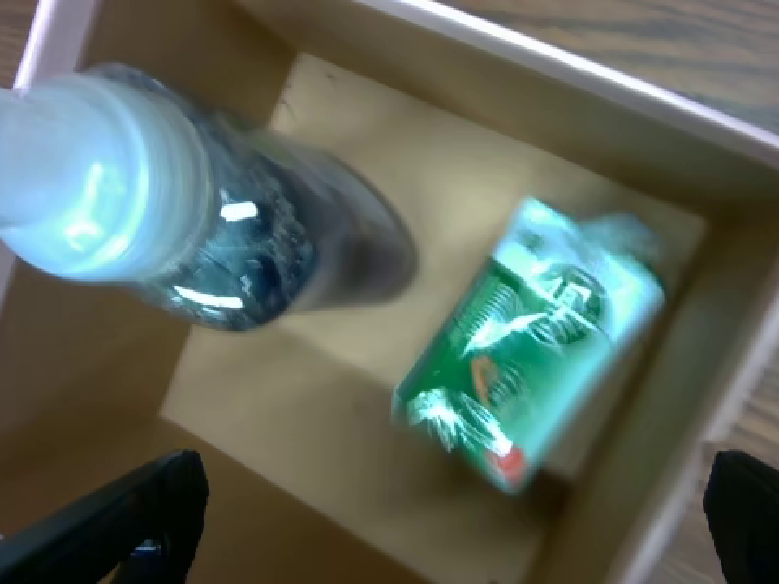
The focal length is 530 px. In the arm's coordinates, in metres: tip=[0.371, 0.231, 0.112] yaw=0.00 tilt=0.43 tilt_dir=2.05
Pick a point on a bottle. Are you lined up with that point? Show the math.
Bottle: at (154, 200)
Going straight down, the gripper lands at: (500, 382)
Offset right in the picture ≈ -0.063 m
Offset up in the picture ≈ 0.052 m
Picture right, in the arm's axes = (cos(yaw), sin(yaw)) = (cos(0.00), sin(0.00)) = (1.000, 0.000)
Picture up, in the arm's axes = (-sin(yaw), cos(yaw)) = (0.000, 1.000)
Move = offset right × picture right + offset up × picture up = -0.063 × (1.000, 0.000) + 0.052 × (0.000, 1.000) = (-0.063, 0.052) m
New position = tip + move = (0.371, 0.231) + (-0.063, 0.052) = (0.308, 0.283) m
Length of the move = √((-0.063)² + 0.052²) = 0.082 m
Lined up (within 0.02 m)? 0.082 ≥ 0.02, so no
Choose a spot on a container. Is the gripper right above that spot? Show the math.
Container: at (140, 375)
Going straight down, the gripper lands at: (500, 382)
Offset right in the picture ≈ -0.158 m
Offset up in the picture ≈ -0.010 m
Picture right, in the arm's axes = (cos(yaw), sin(yaw)) = (cos(0.00), sin(0.00)) = (1.000, 0.000)
Picture up, in the arm's axes = (-sin(yaw), cos(yaw)) = (0.000, 1.000)
Move = offset right × picture right + offset up × picture up = -0.158 × (1.000, 0.000) + (-0.010) × (0.000, 1.000) = (-0.158, -0.010) m
New position = tip + move = (0.371, 0.231) + (-0.158, -0.010) = (0.213, 0.221) m
Length of the move = √((-0.158)² + (-0.010)²) = 0.158 m
Lined up (within 0.02 m)? 0.158 ≥ 0.02, so no
